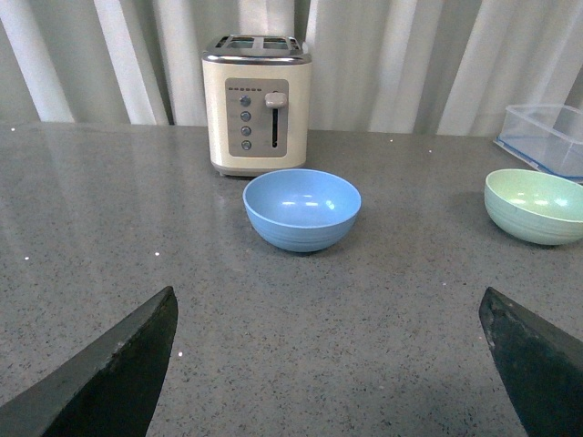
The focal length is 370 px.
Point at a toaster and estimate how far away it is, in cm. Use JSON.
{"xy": [257, 104], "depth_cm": 49.9}
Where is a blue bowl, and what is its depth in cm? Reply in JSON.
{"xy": [301, 208], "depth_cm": 47.6}
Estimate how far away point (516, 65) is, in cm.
71.7
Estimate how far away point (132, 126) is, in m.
0.794
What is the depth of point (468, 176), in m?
0.618
